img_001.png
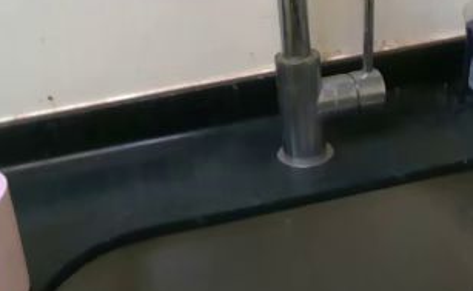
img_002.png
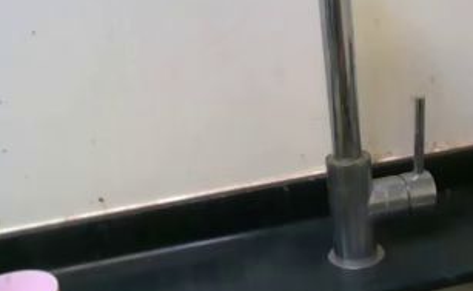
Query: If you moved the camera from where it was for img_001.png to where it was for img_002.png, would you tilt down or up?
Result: up
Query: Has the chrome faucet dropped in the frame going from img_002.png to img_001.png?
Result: no
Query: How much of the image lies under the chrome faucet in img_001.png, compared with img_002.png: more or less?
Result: more
